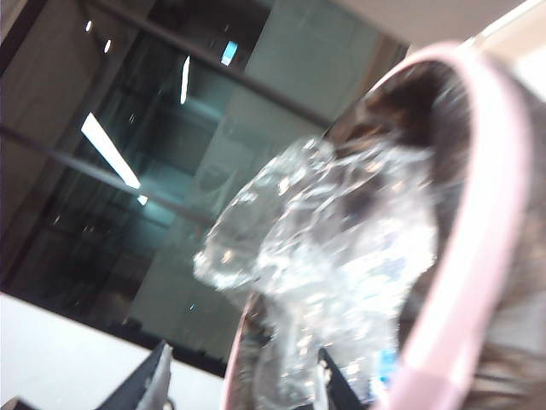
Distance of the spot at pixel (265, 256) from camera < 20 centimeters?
No

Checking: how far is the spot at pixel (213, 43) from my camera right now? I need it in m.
3.115

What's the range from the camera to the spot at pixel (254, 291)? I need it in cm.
30.0

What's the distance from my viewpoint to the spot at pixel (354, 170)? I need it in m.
0.239

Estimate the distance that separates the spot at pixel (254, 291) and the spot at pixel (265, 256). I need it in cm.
4.9

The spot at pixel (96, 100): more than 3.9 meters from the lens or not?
No

